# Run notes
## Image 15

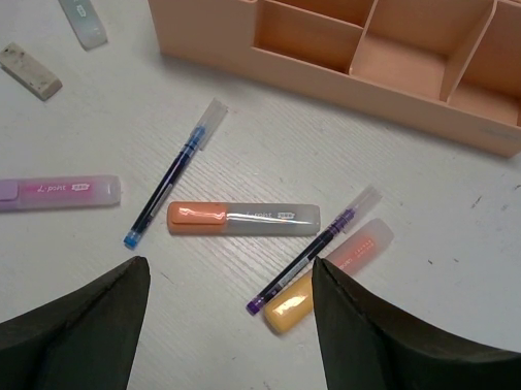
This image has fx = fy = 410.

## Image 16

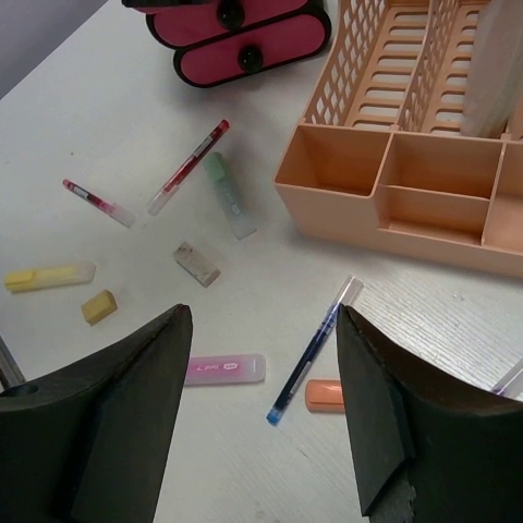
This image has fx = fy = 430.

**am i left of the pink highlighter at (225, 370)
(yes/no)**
no

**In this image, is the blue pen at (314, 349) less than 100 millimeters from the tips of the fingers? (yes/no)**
no

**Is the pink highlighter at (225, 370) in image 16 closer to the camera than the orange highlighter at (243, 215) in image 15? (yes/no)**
no

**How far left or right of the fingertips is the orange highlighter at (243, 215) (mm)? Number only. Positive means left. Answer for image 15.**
-3

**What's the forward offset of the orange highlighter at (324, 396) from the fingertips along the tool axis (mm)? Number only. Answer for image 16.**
51

